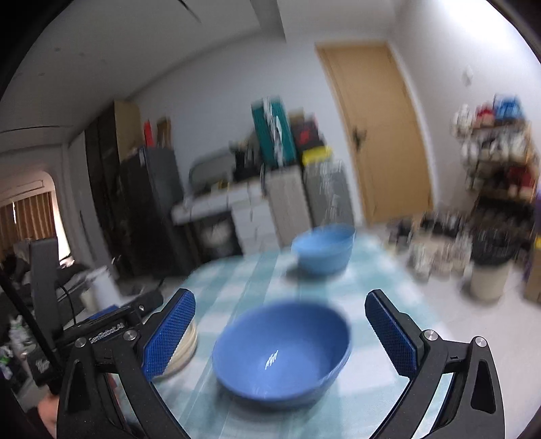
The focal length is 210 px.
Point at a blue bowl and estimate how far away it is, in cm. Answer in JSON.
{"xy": [322, 241], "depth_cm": 59.3}
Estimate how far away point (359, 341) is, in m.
0.281
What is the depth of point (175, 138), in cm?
207.4
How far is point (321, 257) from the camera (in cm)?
45.9
